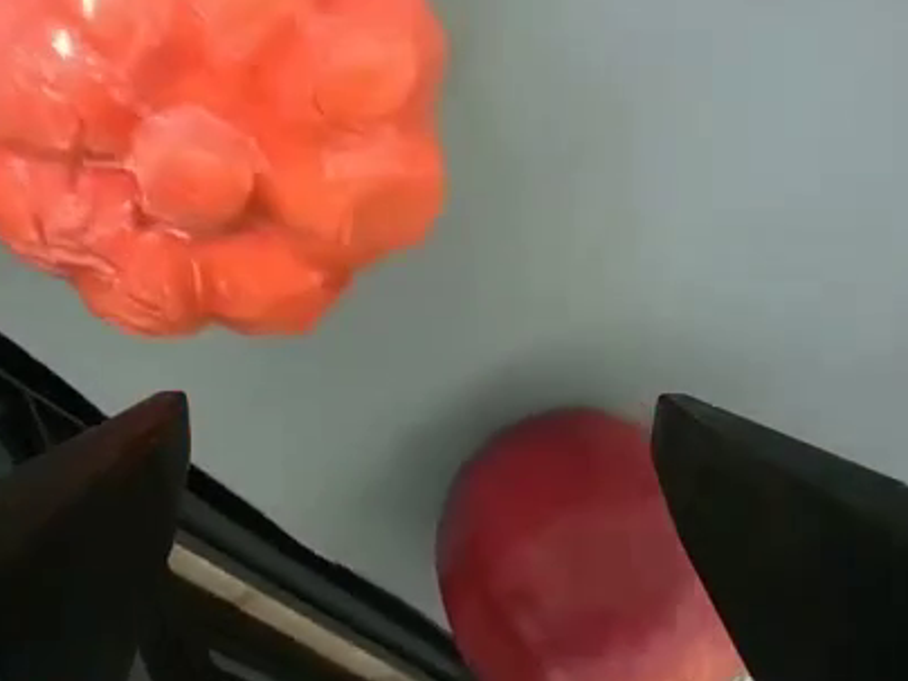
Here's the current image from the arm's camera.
**Q: fingertip offset to the bumpy orange-red fruit in gripper frame? A rough figure will do.**
3 cm to the left, 5 cm up, 0 cm forward

**With respect to the gripper, is the red apple located on the left or on the right?**
right

**Along the gripper's pointing direction, how far is the fingertip plane from the red apple? A rough figure will do.**
3 cm

**Figure out if the end effector must move up or down in its own image frame to point at the red apple.**
down

